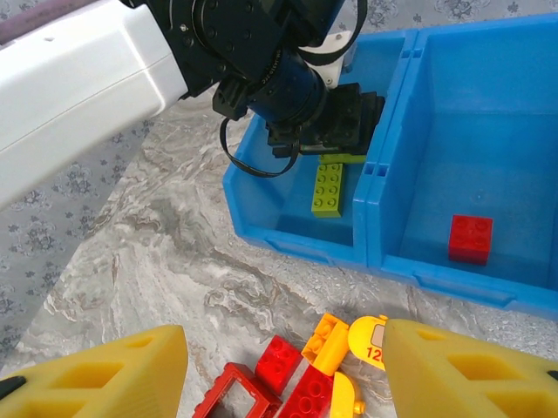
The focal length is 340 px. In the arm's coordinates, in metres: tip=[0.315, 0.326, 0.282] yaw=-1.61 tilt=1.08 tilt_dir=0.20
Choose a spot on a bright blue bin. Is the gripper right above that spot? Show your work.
Bright blue bin: at (466, 138)
Going straight down, the gripper lands at: (406, 400)
Offset right in the picture ≈ 0.120 m
Offset up in the picture ≈ 0.252 m
Picture right, in the arm's axes = (cos(yaw), sin(yaw)) = (cos(-1.61), sin(-1.61)) = (-0.039, -0.999)
Picture up, in the arm's axes = (-sin(yaw), cos(yaw)) = (0.999, -0.039)
Move = offset right × picture right + offset up × picture up = 0.120 × (-0.039, -0.999) + 0.252 × (0.999, -0.039) = (0.247, -0.130) m
Target = tip + move = (0.315, 0.326) + (0.247, -0.130) = (0.562, 0.196) m
Distance to move = √(0.247² + (-0.130)²) = 0.279 m
Lined up (within 0.02 m)? 0.279 ≥ 0.02, so no
